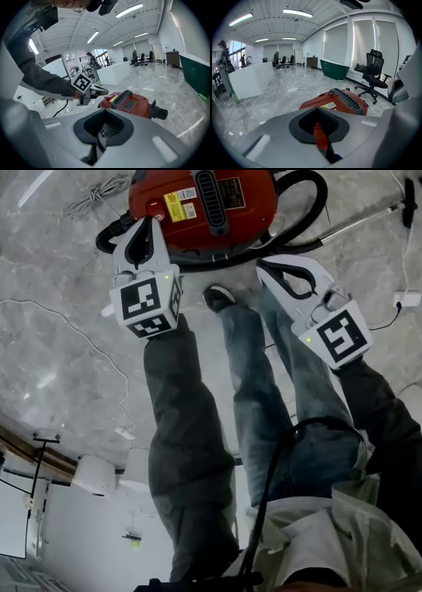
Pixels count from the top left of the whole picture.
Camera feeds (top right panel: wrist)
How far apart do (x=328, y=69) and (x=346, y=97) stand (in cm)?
172.2

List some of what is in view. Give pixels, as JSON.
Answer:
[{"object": "black office chair", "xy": [374, 75]}]

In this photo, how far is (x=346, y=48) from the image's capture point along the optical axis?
1.692 m

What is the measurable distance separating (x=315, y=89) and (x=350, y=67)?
1.816 metres

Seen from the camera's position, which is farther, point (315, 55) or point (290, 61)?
point (290, 61)

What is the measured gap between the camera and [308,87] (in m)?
1.054

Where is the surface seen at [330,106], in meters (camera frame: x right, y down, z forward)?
(0.046, 0.079, 0.153)

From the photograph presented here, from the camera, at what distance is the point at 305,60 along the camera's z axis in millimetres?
4479

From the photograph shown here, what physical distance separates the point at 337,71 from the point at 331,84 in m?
0.550

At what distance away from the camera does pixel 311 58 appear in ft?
10.139

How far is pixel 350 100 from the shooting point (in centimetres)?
13.0

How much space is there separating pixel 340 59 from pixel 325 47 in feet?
4.493

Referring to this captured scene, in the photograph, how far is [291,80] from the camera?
1.341m

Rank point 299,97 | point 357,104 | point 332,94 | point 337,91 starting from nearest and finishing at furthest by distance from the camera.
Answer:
point 357,104, point 337,91, point 332,94, point 299,97

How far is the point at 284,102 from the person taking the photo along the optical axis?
0.632 meters

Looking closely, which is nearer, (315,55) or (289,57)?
(315,55)

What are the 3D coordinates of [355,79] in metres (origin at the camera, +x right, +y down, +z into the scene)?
(1.397, -0.136, 1.524)

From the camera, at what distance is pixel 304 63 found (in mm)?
4614
